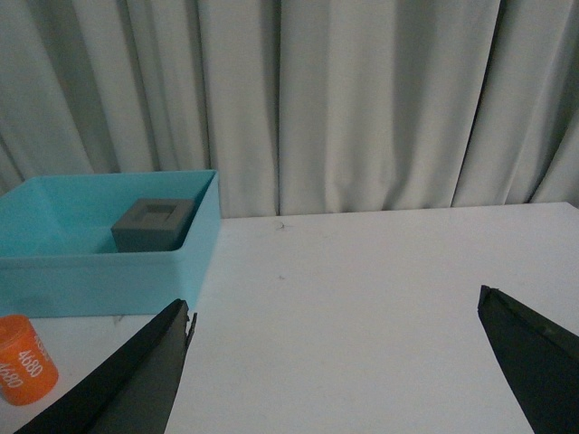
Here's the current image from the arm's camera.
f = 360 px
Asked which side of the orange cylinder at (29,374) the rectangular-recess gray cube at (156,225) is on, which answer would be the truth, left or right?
right
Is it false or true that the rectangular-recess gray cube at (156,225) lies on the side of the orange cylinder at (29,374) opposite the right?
false
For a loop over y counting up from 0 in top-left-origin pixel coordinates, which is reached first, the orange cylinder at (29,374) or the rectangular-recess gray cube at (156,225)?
the rectangular-recess gray cube
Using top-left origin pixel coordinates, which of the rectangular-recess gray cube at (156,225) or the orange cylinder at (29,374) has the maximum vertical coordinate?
the orange cylinder
